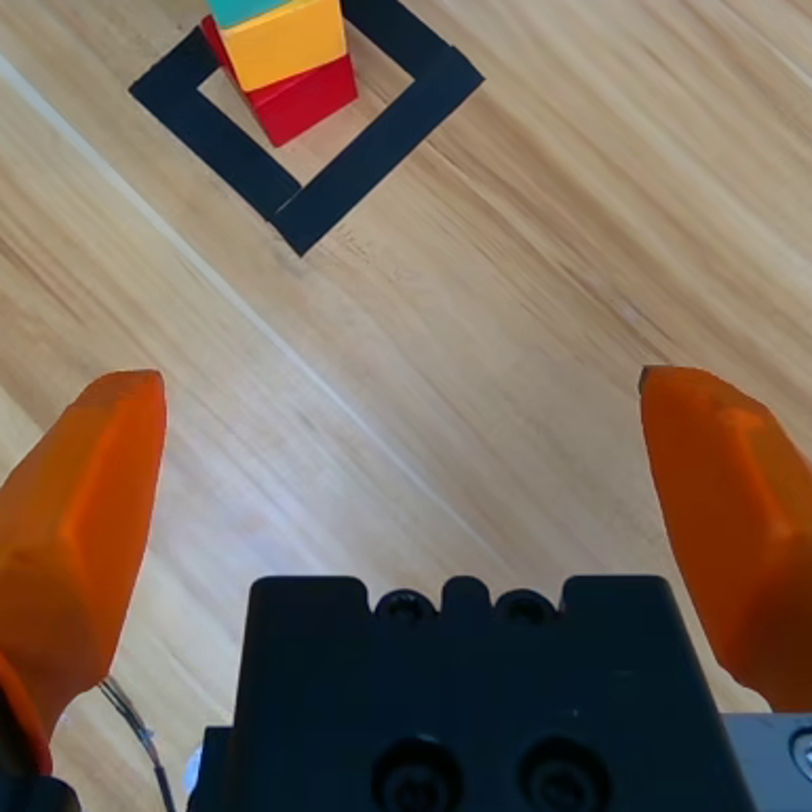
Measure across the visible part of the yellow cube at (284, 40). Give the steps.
Physical size: about 3.8 cm
Endpoints: (232, 61), (342, 18)
Size in pixels = sqrt((342 - 232)^2 + (61 - 18)^2) = 118 px
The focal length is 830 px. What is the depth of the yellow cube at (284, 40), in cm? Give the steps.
Depth = focal length * physical size / size in pixels = 830 * 3.8 / 118 = 26.7 cm
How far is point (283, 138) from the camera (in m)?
0.324
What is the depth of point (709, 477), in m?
0.116
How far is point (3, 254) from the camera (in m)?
0.332
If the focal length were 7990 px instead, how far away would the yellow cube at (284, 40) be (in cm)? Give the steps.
Depth = focal length * physical size / size in pixels = 7990 * 3.8 / 118 = 257.3 cm
